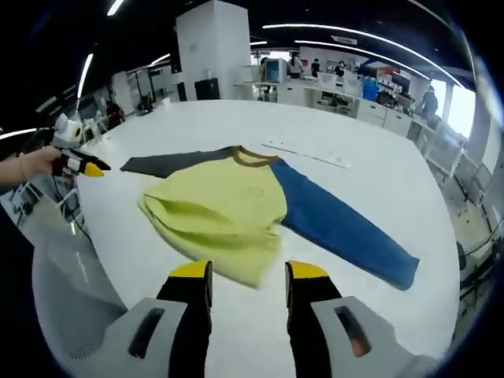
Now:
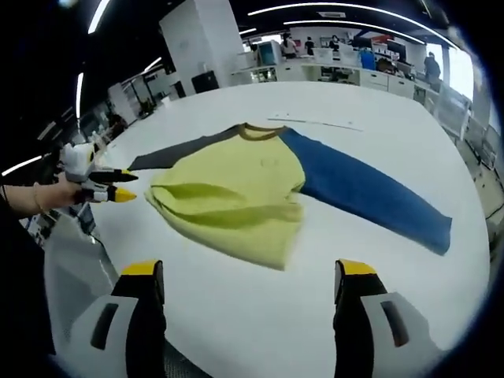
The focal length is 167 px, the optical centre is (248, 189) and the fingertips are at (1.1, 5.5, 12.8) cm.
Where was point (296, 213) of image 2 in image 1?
[274, 243]
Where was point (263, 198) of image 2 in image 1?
[246, 226]
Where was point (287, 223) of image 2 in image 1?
[265, 251]
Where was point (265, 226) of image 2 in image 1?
[246, 251]
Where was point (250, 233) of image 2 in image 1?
[231, 255]
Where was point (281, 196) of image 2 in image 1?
[263, 226]
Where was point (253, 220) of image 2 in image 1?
[236, 244]
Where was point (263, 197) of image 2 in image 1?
[246, 225]
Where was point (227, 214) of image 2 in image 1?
[214, 236]
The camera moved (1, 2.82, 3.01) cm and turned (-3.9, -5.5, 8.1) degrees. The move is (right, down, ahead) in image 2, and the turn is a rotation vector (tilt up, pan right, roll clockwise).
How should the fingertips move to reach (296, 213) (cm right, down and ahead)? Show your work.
Same point in image 1: (274, 243)
Lens distortion: too large to triangulate
Estimated depth ~ 22.2 cm
Right of the camera ~ 6.6 cm
Down from the camera ~ 3.2 cm
Offset = (right, down, depth) - fingertips = (6.6, 3.2, 22.2) - (1.1, 5.5, 12.8) = (5.5, -2.3, 9.4) cm
Between the fingers? no
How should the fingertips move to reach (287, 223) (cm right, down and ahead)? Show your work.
Same point in image 1: (265, 251)
Lens distortion: too large to triangulate
Estimated depth ~ 22.1 cm
Right of the camera = (x - centre x) * depth / focal length = (287 - 248) * 22.1 / 167 = 5.2 cm
Down from the camera = (y - centre y) * depth / focal length = (223 - 189) * 22.1 / 167 = 4.5 cm
Offset = (right, down, depth) - fingertips = (5.2, 4.5, 22.1) - (1.1, 5.5, 12.8) = (4.1, -1.0, 9.3) cm
Between the fingers? no
